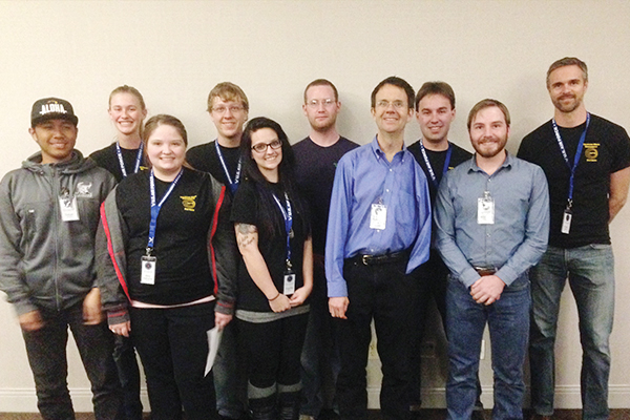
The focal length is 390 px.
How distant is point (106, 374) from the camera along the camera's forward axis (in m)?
2.07

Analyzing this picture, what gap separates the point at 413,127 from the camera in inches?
106

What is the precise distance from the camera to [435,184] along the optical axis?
228 cm

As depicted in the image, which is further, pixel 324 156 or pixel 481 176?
pixel 324 156

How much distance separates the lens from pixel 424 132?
7.82 feet

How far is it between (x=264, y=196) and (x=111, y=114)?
3.92 feet

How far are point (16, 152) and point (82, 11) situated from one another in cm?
105

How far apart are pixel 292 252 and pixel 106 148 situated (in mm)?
1388

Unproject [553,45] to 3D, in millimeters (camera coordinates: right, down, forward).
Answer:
(1582, -1088, 2582)

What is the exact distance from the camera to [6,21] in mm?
2566

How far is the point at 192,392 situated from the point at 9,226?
1.25 m

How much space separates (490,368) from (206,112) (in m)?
2.66

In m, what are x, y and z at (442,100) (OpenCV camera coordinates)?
(0.76, -0.66, 2.33)

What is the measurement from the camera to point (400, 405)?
2094 mm

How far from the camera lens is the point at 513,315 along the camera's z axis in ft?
6.64

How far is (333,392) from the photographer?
269 cm

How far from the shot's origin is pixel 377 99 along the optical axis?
79.2 inches

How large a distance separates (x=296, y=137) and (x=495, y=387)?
1.95 meters

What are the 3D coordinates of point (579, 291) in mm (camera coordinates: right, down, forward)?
(1542, 475, 2277)

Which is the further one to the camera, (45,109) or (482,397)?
(482,397)

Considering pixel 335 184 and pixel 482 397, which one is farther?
pixel 482 397
